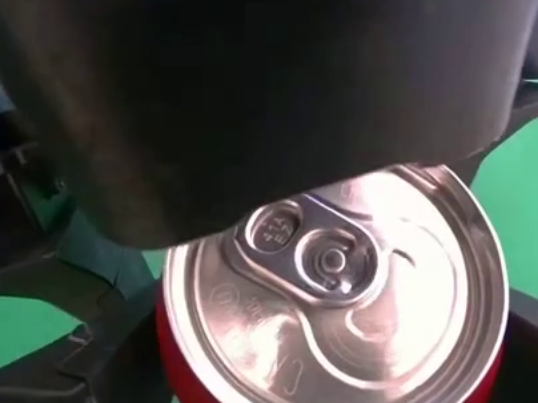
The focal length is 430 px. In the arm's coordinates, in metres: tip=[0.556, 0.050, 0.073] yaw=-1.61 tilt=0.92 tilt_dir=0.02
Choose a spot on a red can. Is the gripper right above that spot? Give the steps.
Red can: pixel (330, 330)
Spot straight below the gripper: (327, 293)
Error right in the image ≈ 0.000 m
Error up in the image ≈ -0.017 m
Image right, in the arm's axes = (cos(yaw), sin(yaw)) = (cos(-1.61), sin(-1.61)) = (-0.039, -0.999)
Image up, in the arm's axes = (-sin(yaw), cos(yaw)) = (0.999, -0.039)
Move = error right * image right + error up * image up = 0.000 * (-0.039, -0.999) + (-0.017) * (0.999, -0.039) = (-0.017, 0.001) m
Goal = tip + move = (0.556, 0.050) + (-0.017, 0.001) = (0.539, 0.051) m
Length of the move = sqrt((-0.017)^2 + 0.001^2) = 0.017 m
Lined up (within 0.02 m)? 0.017 < 0.02, so yes
